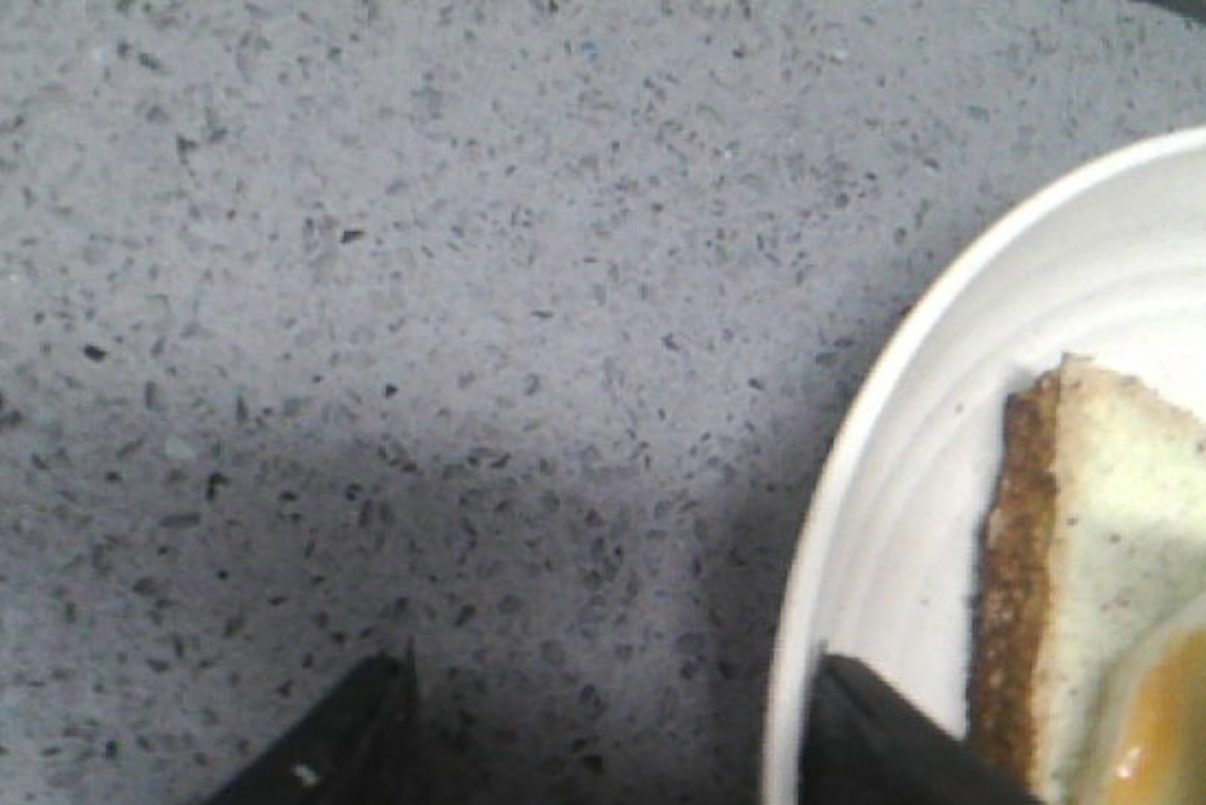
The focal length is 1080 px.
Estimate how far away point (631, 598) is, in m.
0.137
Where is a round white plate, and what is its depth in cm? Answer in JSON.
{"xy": [1158, 263], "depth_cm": 15.9}
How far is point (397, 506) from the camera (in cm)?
13.2
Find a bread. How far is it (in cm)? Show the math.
Location: (1127, 506)
Opposite edges: (970, 681), (1199, 422)
Span in the image = √((1199 − 970)² + (681 − 422)²) = 346 px
Real span ≈ 4.6 cm
Depth = focal length × real span ÷ span in the image = 1080 × 4.6 ÷ 346 = 14.4 cm
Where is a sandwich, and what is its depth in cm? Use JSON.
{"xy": [1134, 684], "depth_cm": 12.7}
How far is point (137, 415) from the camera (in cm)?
12.6
